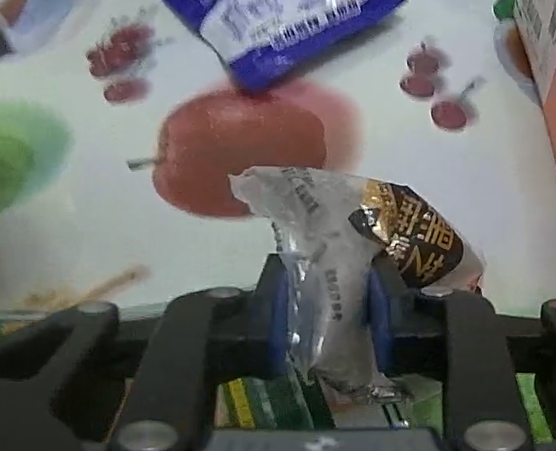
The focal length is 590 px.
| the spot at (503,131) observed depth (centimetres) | 28 |
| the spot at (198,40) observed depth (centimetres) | 33 |
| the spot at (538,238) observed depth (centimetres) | 24 |
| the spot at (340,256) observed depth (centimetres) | 14 |
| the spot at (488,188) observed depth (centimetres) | 26 |
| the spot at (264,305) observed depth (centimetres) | 10 |
